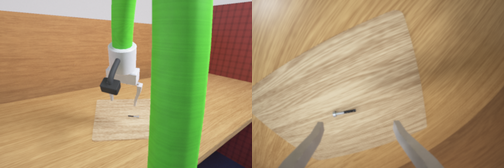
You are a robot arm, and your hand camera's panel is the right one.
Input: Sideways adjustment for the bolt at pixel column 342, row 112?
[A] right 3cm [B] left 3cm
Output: [B] left 3cm
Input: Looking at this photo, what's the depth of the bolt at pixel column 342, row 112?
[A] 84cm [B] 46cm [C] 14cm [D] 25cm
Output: [D] 25cm
